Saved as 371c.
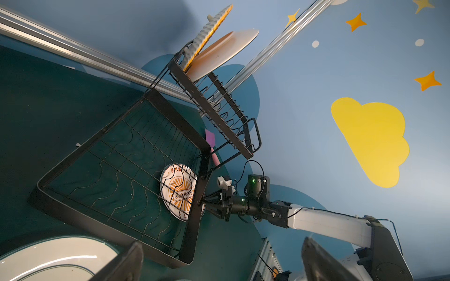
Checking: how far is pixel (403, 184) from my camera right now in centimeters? 57.1
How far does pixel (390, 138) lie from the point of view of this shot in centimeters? 57.7
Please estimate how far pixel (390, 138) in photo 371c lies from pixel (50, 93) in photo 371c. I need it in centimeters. 100.6
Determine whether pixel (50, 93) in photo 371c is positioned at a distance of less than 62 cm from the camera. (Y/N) Y
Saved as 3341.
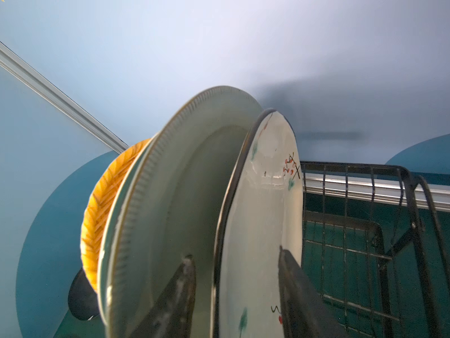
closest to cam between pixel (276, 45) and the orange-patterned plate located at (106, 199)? orange-patterned plate located at (106, 199)
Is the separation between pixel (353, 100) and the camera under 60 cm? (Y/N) Y
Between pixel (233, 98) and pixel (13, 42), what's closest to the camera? pixel (233, 98)
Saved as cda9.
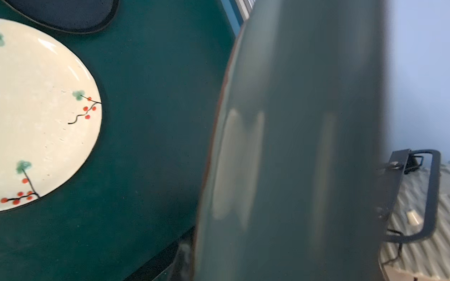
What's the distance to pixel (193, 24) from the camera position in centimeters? 46.3
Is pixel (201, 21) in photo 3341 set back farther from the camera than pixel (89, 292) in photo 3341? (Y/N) N
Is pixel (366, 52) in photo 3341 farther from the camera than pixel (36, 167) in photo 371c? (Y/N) N
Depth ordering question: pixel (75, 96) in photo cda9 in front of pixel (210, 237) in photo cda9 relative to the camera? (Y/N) N
